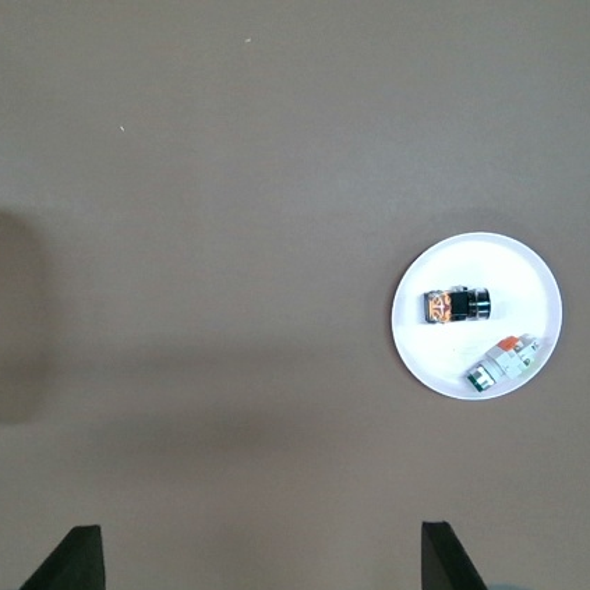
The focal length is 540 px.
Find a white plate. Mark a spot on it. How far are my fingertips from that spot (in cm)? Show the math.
Where the fingertips would meet: pixel (261, 533), depth ≈ 16.4 cm
White plate: pixel (491, 261), depth ≈ 59.4 cm
Ahead = object depth − fingertip depth = 59.4 − 16.4 = 43.0 cm
Right of the fingertips ≈ 22.5 cm
Down from the fingertips ≈ -14.3 cm
Distance = √(ahead² + right² + down²) = √(43.0² + 22.5² + (-14.3)²) = 50.6 cm
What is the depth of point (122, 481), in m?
0.658
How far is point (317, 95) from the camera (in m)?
0.582
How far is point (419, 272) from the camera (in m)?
0.599
